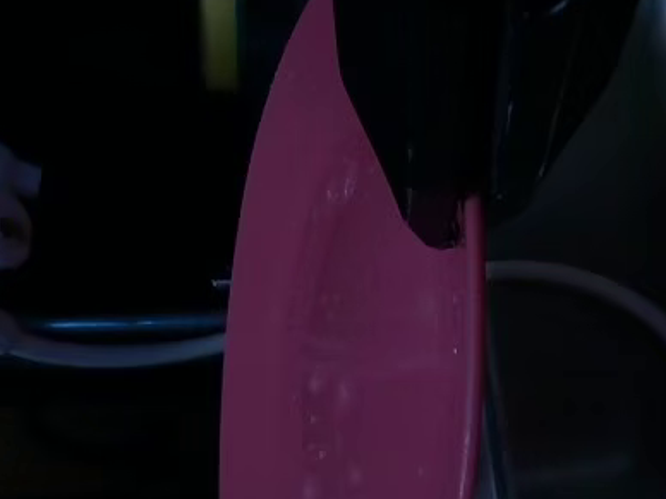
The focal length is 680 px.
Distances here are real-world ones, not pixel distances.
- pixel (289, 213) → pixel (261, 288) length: 0.035 m.
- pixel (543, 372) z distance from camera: 0.378 m.
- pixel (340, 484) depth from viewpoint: 0.198 m.
